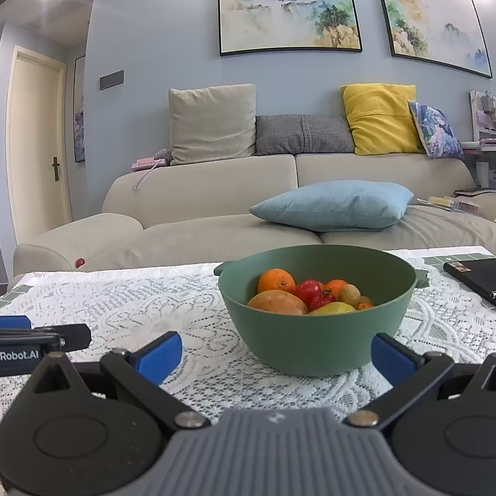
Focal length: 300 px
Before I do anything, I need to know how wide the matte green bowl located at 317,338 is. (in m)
0.155
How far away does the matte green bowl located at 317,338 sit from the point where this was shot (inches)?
8.4
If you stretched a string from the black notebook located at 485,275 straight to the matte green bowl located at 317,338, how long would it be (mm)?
381
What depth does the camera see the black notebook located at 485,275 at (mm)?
410
